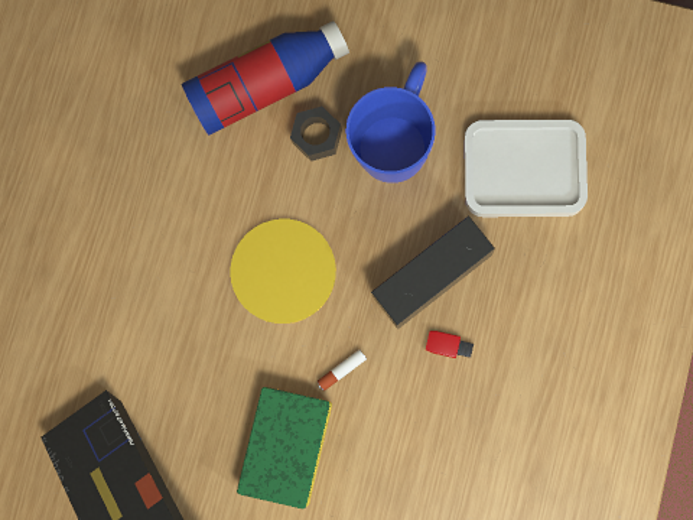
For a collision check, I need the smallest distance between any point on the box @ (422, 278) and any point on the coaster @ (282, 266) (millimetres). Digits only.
34
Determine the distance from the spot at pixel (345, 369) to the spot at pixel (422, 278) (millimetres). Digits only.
101
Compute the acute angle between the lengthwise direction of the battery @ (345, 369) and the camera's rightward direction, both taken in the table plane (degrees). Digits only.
36
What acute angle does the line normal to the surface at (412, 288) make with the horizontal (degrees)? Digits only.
90
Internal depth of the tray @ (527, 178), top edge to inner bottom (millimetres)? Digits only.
8
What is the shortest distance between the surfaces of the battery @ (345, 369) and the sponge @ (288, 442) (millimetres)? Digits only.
7
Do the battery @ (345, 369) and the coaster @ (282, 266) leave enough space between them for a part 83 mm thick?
No
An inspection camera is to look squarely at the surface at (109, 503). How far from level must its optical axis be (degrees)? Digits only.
64
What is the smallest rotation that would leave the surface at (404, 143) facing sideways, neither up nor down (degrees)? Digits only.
90
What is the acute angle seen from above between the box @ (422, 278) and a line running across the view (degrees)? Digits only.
38
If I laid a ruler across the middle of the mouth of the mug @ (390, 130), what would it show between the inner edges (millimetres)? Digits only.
67
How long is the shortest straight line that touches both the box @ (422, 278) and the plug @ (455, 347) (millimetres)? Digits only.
18
